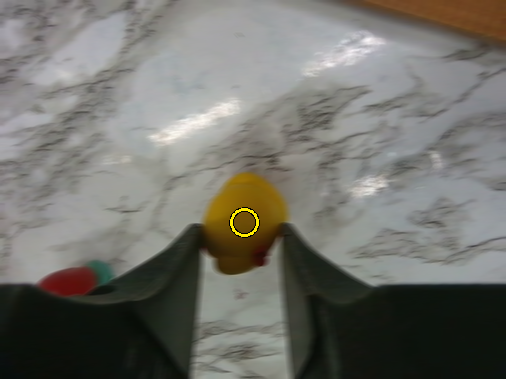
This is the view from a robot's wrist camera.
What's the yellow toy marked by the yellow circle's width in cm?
3.4

